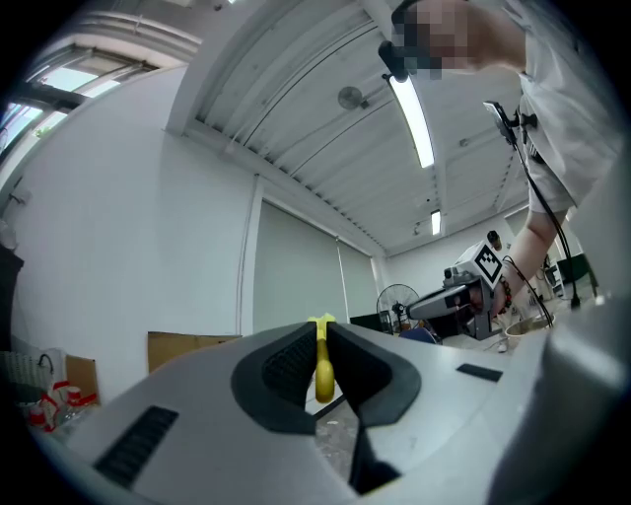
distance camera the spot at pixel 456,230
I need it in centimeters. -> 364.1 cm
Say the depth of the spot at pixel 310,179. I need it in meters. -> 2.154 m
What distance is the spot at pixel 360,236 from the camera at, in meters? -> 3.562 m
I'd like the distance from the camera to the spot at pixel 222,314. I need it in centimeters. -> 91.7 cm
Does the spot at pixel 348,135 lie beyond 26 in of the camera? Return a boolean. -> true
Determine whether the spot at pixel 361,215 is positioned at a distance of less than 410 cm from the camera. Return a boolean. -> true
